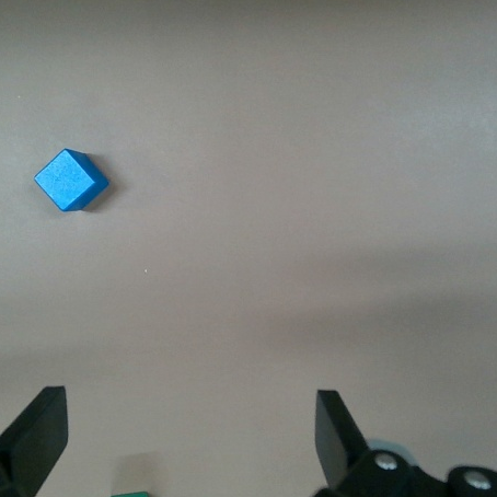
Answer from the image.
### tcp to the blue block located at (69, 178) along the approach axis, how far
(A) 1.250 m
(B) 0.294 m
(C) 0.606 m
B

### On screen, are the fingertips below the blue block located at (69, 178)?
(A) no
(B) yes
B

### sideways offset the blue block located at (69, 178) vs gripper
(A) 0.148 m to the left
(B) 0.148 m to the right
A

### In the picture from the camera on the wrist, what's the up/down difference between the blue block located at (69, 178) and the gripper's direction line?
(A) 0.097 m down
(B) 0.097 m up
B

